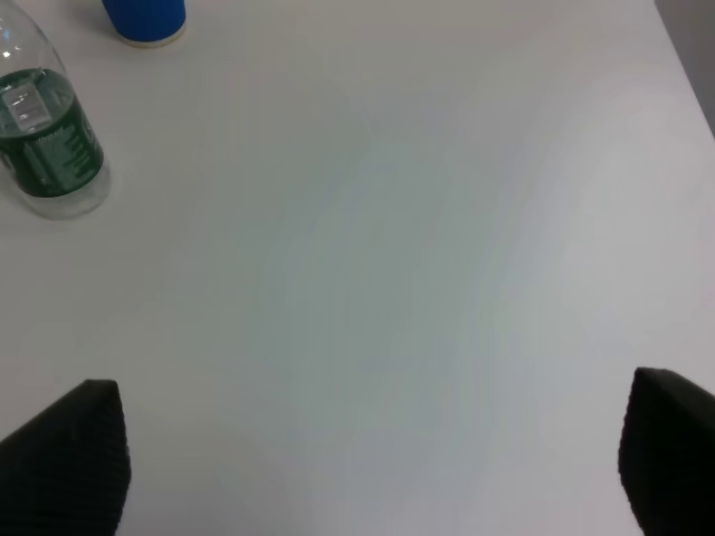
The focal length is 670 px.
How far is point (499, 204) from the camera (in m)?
0.44
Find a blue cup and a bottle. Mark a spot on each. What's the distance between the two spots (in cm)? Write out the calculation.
Blue cup: pixel (145, 22), depth ≈ 50.8 cm
Bottle: pixel (50, 151), depth ≈ 38.4 cm
Gap across the image ≈ 11.9 cm
Depth gap = 50.8 - 38.4 = 12.4 cm
Straight-line distance = sqrt(gap across the image^2 + depth gap^2) = sqrt(11.9^2 + 12.4^2) = 17.2 cm
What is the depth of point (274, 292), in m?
0.40
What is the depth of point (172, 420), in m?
0.35
